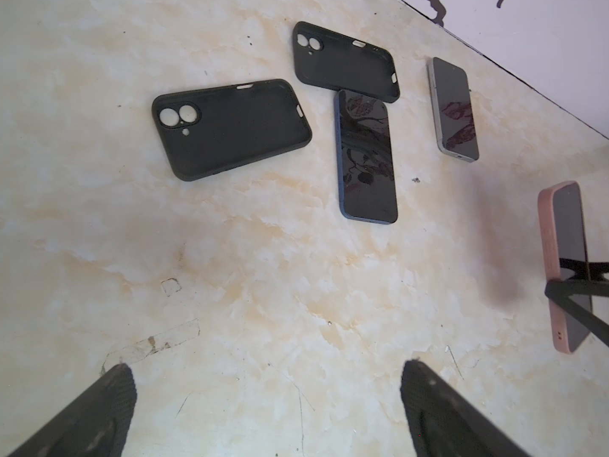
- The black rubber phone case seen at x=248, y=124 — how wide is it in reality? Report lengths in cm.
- 7.7 cm
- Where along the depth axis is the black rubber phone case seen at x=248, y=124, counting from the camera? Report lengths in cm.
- 28.0 cm
